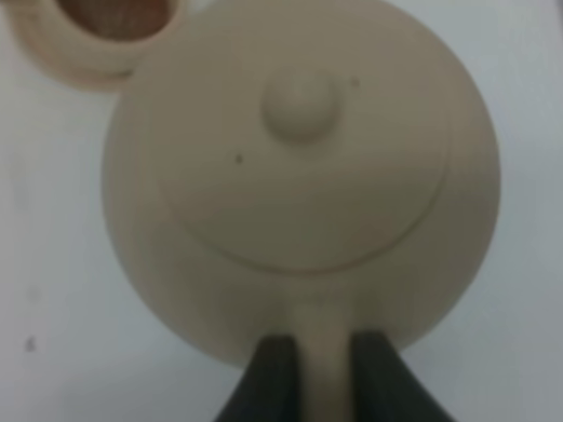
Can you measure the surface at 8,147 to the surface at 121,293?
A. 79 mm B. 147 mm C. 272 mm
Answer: A. 79 mm
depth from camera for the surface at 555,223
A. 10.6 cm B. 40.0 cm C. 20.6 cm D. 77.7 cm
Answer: B. 40.0 cm
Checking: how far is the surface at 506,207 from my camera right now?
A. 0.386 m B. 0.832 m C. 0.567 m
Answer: A. 0.386 m
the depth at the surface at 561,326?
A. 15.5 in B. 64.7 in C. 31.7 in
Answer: A. 15.5 in
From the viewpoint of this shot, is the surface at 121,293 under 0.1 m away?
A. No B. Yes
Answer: A. No
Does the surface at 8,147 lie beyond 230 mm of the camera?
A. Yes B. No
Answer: A. Yes
